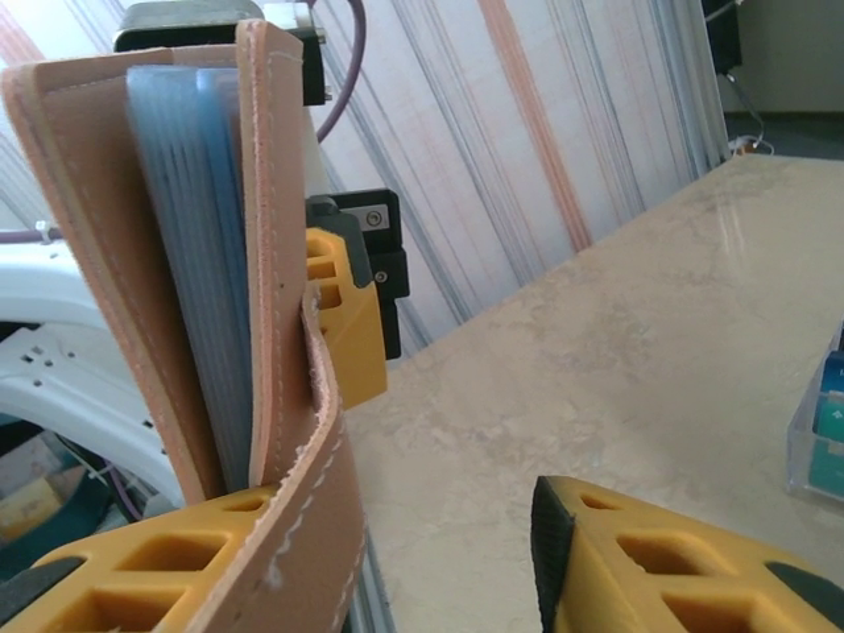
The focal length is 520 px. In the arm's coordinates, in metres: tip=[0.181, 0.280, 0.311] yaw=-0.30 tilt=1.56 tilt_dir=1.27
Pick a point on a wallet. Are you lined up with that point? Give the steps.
Wallet: at (288, 580)
Going straight down, the gripper lands at: (422, 500)
Gap right in the image: about -0.011 m
Gap up in the image: about -0.024 m
Image right, in the arm's axes = (cos(yaw), sin(yaw)) = (cos(-0.30), sin(-0.30)) = (0.955, -0.296)
Image up, in the arm's axes = (-sin(yaw), cos(yaw)) = (0.296, 0.955)
Move = gap right * image right + gap up * image up = -0.011 * (0.955, -0.296) + (-0.024) * (0.296, 0.955) = (-0.018, -0.020) m
New position = tip + move = (0.181, 0.280) + (-0.018, -0.020) = (0.163, 0.260) m
Distance to move = sqrt((-0.018)^2 + (-0.020)^2) = 0.027 m
Lined up (within 0.02 m)? 0.027 >= 0.02, so no
